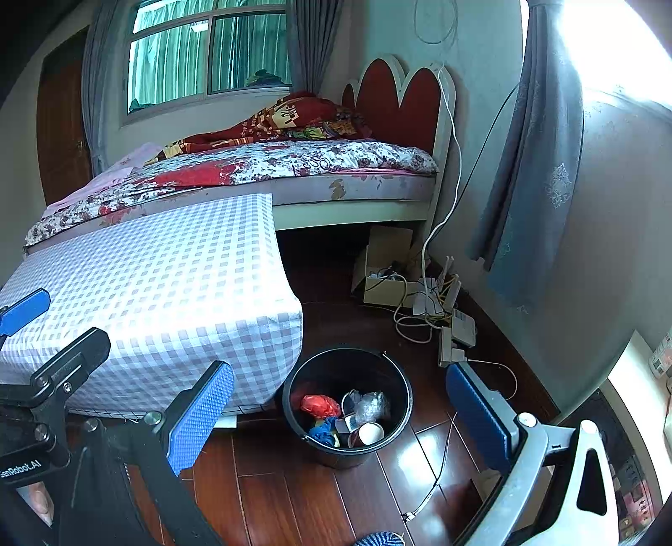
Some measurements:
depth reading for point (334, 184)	85.7 cm.
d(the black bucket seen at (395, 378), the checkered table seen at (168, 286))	46.3 cm.
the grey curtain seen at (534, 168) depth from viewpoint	42.8 cm.
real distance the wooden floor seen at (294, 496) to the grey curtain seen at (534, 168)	95.8 cm.
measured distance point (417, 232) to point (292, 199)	59.8 cm.
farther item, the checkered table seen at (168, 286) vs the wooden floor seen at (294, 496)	The wooden floor.
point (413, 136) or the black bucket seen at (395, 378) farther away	Point (413, 136).
